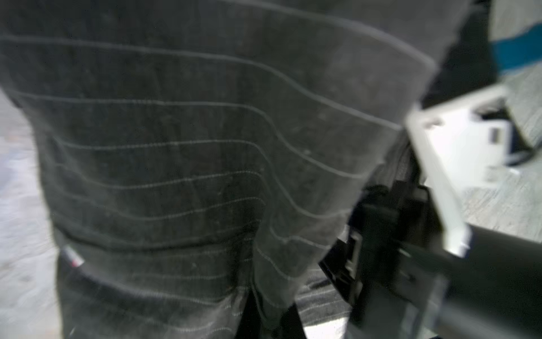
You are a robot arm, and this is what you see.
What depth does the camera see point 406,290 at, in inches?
Around 3.1 in.
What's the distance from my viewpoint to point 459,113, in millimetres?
Around 86 mm.
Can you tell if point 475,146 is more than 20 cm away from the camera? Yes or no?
No.
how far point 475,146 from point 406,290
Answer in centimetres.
Around 7.1 cm.
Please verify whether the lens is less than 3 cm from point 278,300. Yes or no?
No.
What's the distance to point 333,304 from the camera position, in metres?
Around 0.188 m.
